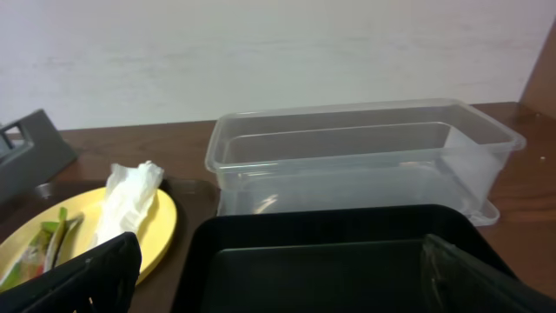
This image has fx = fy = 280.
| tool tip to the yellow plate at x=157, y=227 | 27.8 centimetres |
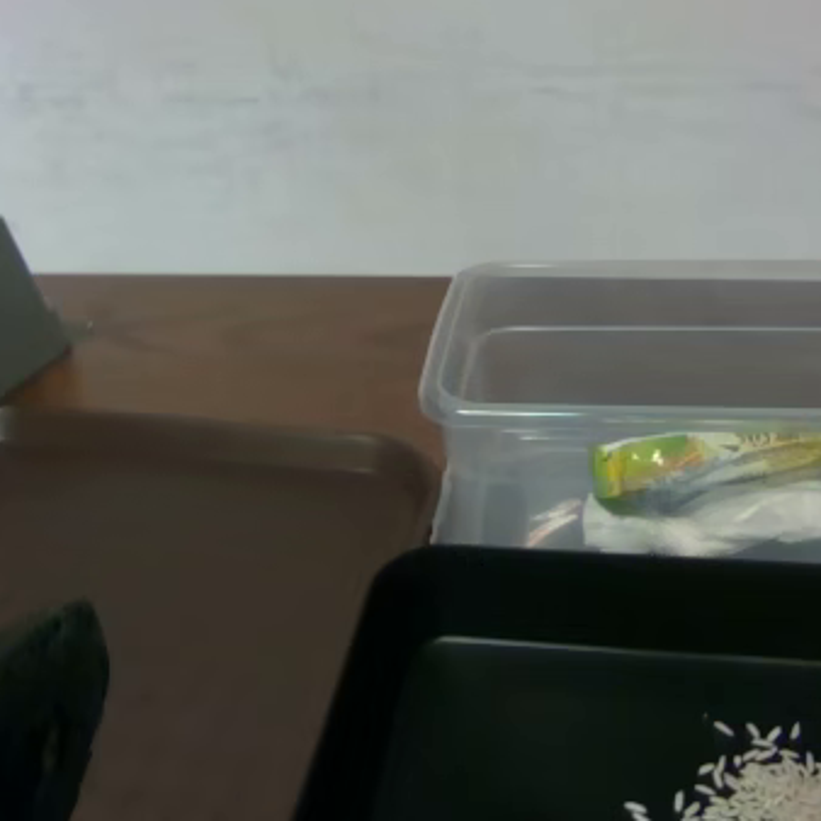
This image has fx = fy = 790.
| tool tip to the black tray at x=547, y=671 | 21.5 centimetres |
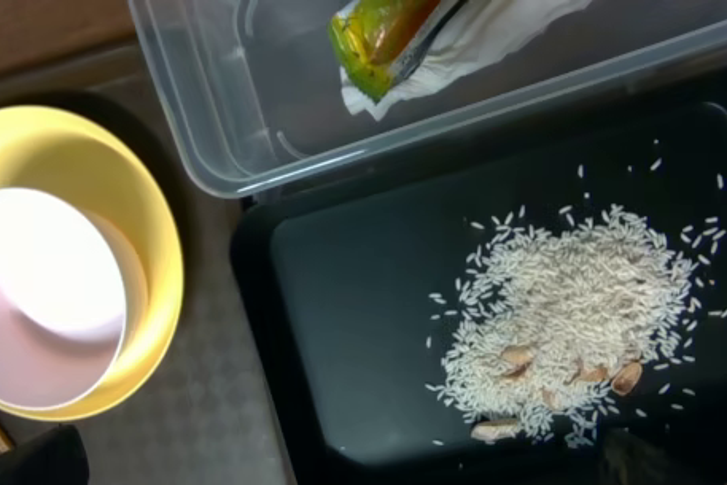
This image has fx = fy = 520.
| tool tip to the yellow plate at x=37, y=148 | 30.4 centimetres |
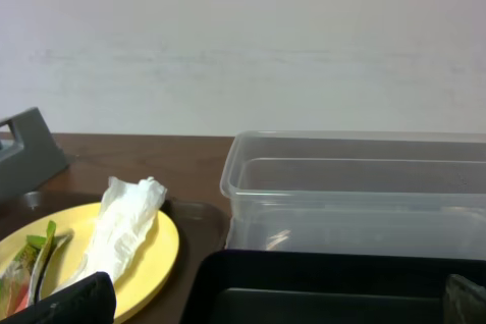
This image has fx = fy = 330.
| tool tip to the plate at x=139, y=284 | 25.1 centimetres |
